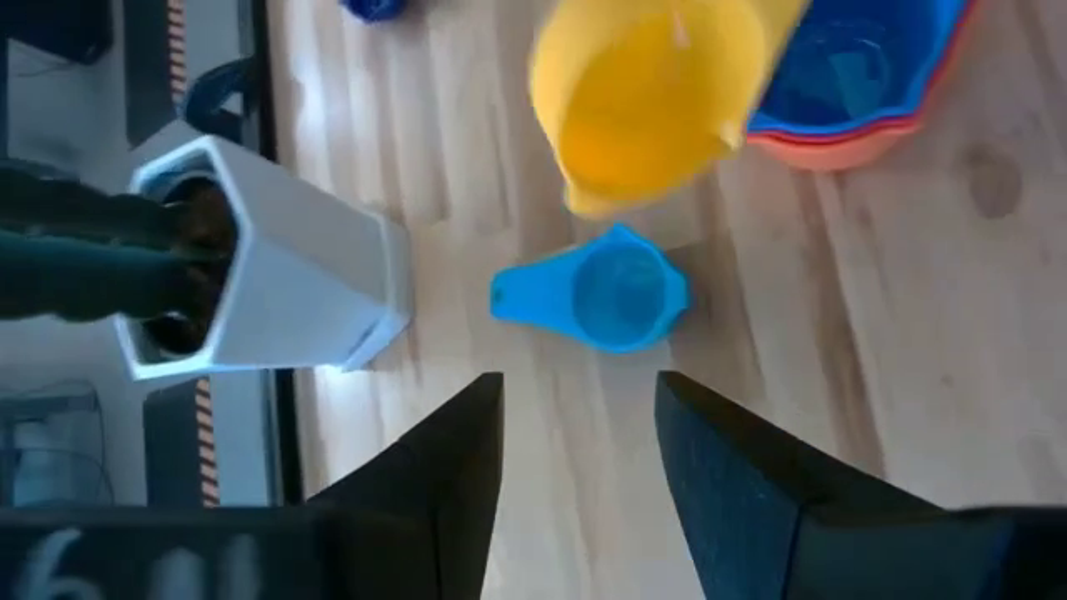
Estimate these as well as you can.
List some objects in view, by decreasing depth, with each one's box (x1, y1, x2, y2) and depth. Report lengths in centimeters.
dark blue object: [177, 58, 257, 143]; 49.8 cm
white hexagonal plant pot: [117, 137, 412, 380]; 31.2 cm
dark blue object: [749, 0, 974, 137]; 24.9 cm
green cactus: [0, 167, 218, 322]; 23.7 cm
yellow plastic cup: [530, 0, 809, 218]; 16.8 cm

